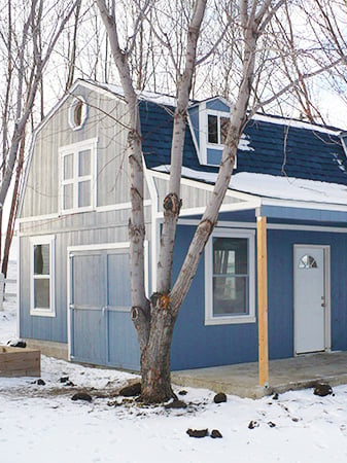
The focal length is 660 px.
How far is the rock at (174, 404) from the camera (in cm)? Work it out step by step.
Edges: (164, 405), (187, 405)
Real size ≈ 26.7 cm
Size in pixels = 187 - 164 = 23 px
Depth = focal length × real size / size in pixels = 660 × 26.7 / 23 = 766.2 cm
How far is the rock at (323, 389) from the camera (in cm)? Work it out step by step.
Edges: (313, 390), (332, 390)
Real size ≈ 24.3 cm
Size in pixels = 332 - 313 = 19 px
Depth = focal length × real size / size in pixels = 660 × 24.3 / 19 = 844.1 cm
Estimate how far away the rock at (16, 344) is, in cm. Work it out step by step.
Edges: (7, 342), (26, 344)
Real size ≈ 35.2 cm
Size in pixels = √((26 - 7)² + (344 - 342)²) = 19 px
Depth = focal length × real size / size in pixels = 660 × 35.2 / 19 = 1222.7 cm
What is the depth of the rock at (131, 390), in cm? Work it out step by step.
Edges: (118, 393), (141, 387)
Real size ≈ 29.4 cm
Size in pixels = √((141 - 118)² + (393 - 387)²) = 24 px
Depth = focal length × real size / size in pixels = 660 × 29.4 / 24 = 808.5 cm
